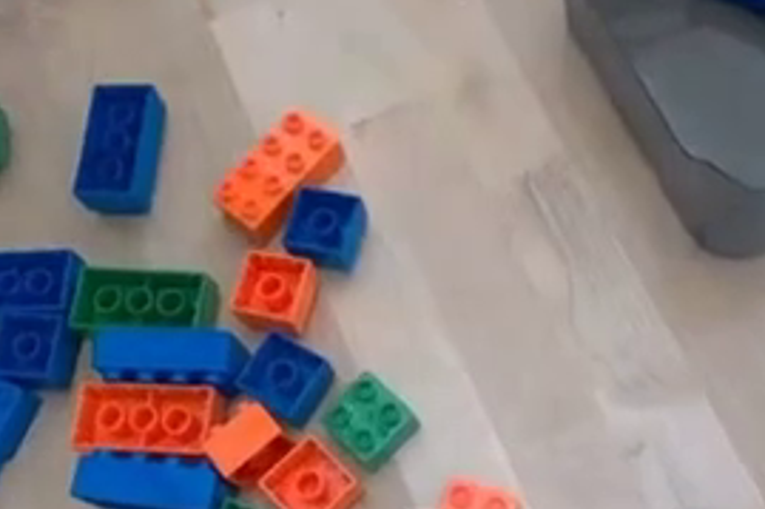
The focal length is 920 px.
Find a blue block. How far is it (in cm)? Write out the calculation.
Location: (123, 129)
Edges: (84, 142), (157, 154)
Apparent size = √((157 − 84)² + (154 − 142)²) = 74 px
True size ≈ 3.8 cm
Distance = focal length × true size ÷ apparent size = 920 × 3.8 ÷ 74 = 47.2 cm
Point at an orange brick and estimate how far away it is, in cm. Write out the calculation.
Location: (294, 157)
Edges: (235, 220), (326, 125)
Apparent size = √((326 − 235)² + (220 − 125)²) = 132 px
True size ≈ 6.6 cm
Distance = focal length × true size ÷ apparent size = 920 × 6.6 ÷ 132 = 46.0 cm
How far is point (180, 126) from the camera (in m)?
0.491
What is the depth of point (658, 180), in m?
0.453
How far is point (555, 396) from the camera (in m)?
0.429
